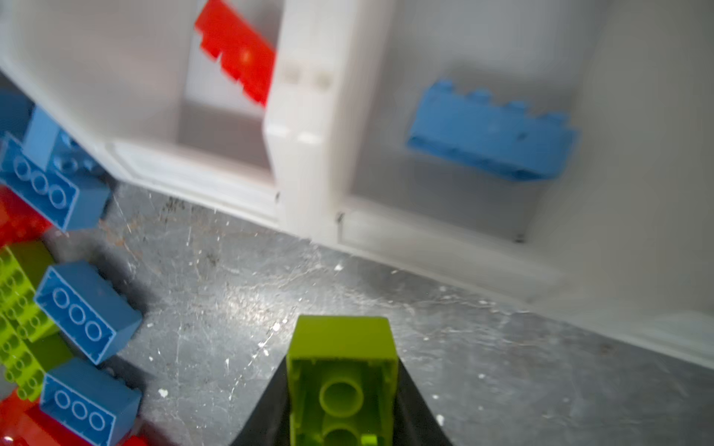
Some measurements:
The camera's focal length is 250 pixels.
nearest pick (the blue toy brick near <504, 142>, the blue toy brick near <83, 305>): the blue toy brick near <504, 142>
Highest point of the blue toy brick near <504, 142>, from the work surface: 4 centimetres
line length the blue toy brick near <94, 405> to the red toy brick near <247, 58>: 25 centimetres
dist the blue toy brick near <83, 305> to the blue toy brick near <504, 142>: 27 centimetres
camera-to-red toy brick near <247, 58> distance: 12 centimetres
